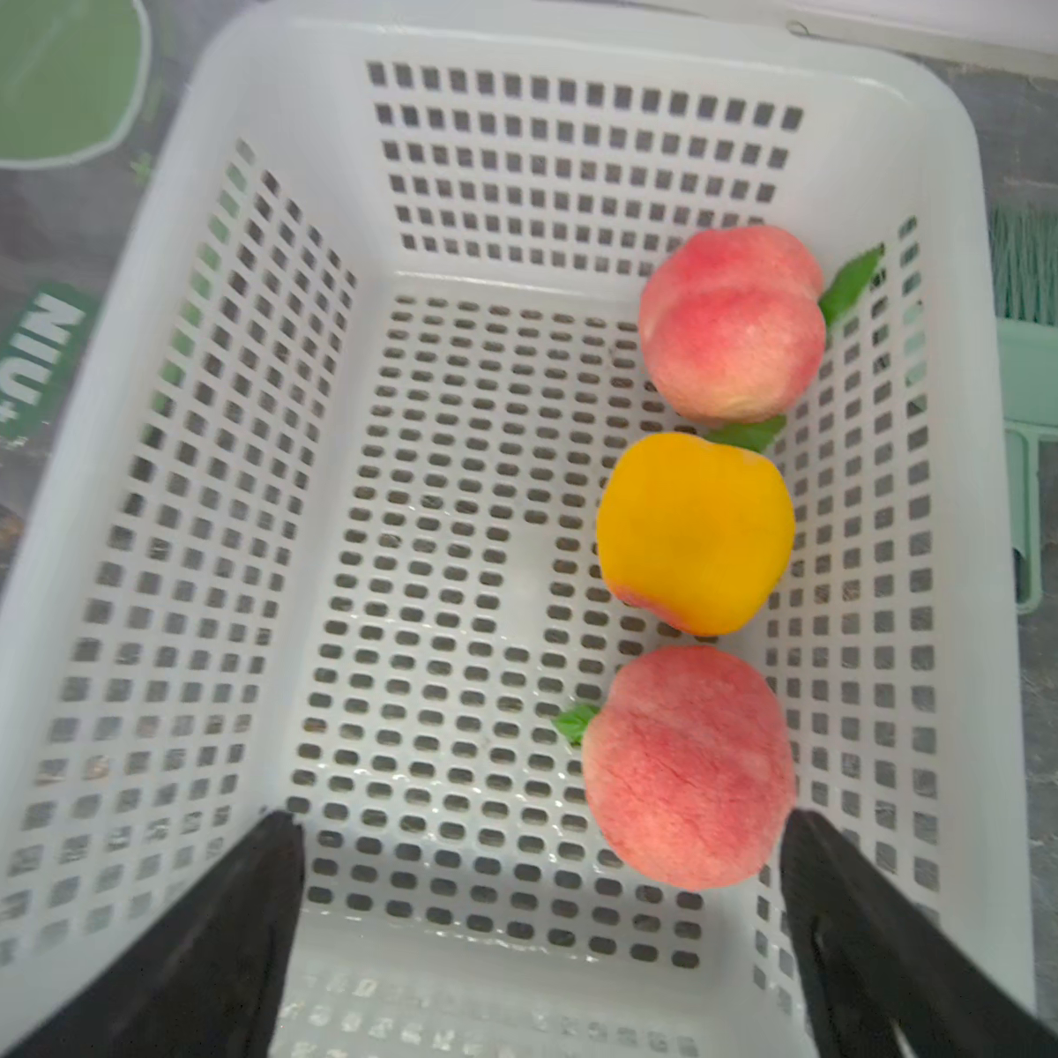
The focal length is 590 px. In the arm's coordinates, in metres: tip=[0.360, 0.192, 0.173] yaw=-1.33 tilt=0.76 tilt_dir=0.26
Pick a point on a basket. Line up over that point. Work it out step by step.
Basket: at (311, 614)
Spot straight below the gripper: (545, 767)
Gap right in the picture ~ -0.103 m
Gap up in the picture ~ 0.058 m
Picture right, in the arm's axes = (cos(yaw), sin(yaw)) = (cos(-1.33), sin(-1.33)) = (0.238, -0.971)
Picture up, in the arm's axes = (-sin(yaw), cos(yaw)) = (0.971, 0.238)
Move = gap right * picture right + gap up * picture up = -0.103 * (0.238, -0.971) + 0.058 * (0.971, 0.238) = (0.032, 0.114) m
New position = tip + move = (0.360, 0.192) + (0.032, 0.114) = (0.392, 0.306) m
Distance to move = sqrt(0.032**2 + 0.114**2) = 0.118 m
Already lined up (within 0.02 m)? 0.118 >= 0.02, so no
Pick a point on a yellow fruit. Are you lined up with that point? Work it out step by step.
Yellow fruit: at (693, 516)
Spot straight below the gripper: (545, 767)
Gap right in the picture ~ 0.052 m
Gap up in the picture ~ 0.080 m
Picture right, in the arm's axes = (cos(yaw), sin(yaw)) = (cos(-1.33), sin(-1.33)) = (0.238, -0.971)
Picture up, in the arm's axes = (-sin(yaw), cos(yaw)) = (0.971, 0.238)
Move = gap right * picture right + gap up * picture up = 0.052 * (0.238, -0.971) + 0.080 * (0.971, 0.238) = (0.090, -0.031) m
New position = tip + move = (0.360, 0.192) + (0.090, -0.031) = (0.450, 0.161) m
Distance to move = sqrt(0.090**2 + (-0.031)**2) = 0.095 m
Lined up (within 0.02 m)? 0.095 >= 0.02, so no
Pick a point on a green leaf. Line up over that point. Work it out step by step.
Green leaf: at (852, 280)
Spot straight below the gripper: (545, 767)
Gap right in the picture ~ 0.116 m
Gap up in the picture ~ 0.165 m
Picture right, in the arm's axes = (cos(yaw), sin(yaw)) = (cos(-1.33), sin(-1.33)) = (0.238, -0.971)
Picture up, in the arm's axes = (-sin(yaw), cos(yaw)) = (0.971, 0.238)
Move = gap right * picture right + gap up * picture up = 0.116 * (0.238, -0.971) + 0.165 * (0.971, 0.238) = (0.188, -0.073) m
New position = tip + move = (0.360, 0.192) + (0.188, -0.073) = (0.548, 0.119) m
Distance to move = sqrt(0.188**2 + (-0.073)**2) = 0.202 m
Already lined up (within 0.02 m)? 0.202 >= 0.02, so no
